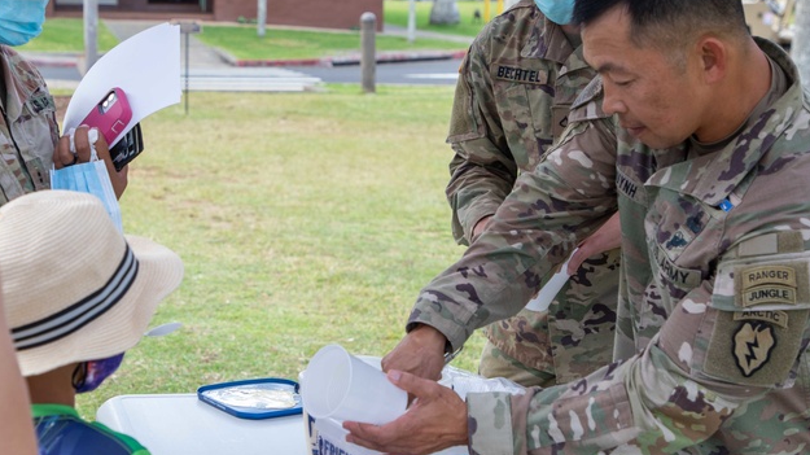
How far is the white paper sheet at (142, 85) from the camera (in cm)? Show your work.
Edge pixels: (61, 134), (182, 56)
Real span ≈ 33.0 cm
Span in the image = √((182 - 61)² + (134 - 56)²) = 144 px
Focal length ≈ 1160 px
Distance = focal length · real span / span in the image = 1160 · 33.0 / 144 = 265.8 cm
